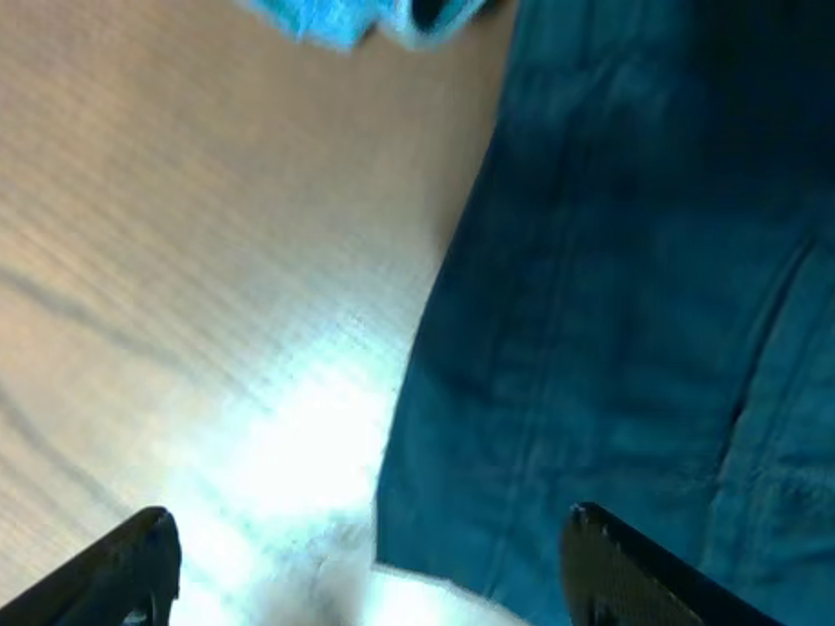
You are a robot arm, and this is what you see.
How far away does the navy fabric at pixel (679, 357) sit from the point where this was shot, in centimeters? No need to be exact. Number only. 19
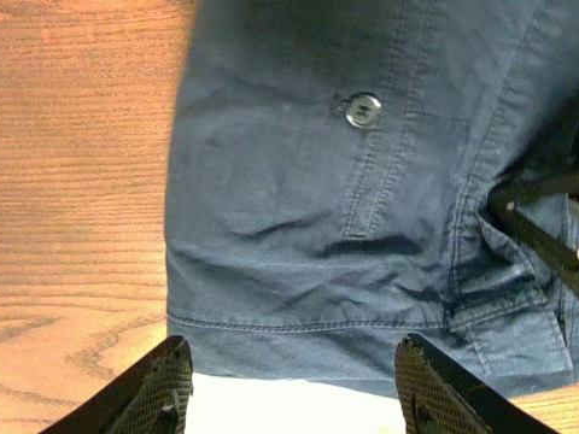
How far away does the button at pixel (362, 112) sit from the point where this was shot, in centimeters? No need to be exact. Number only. 22
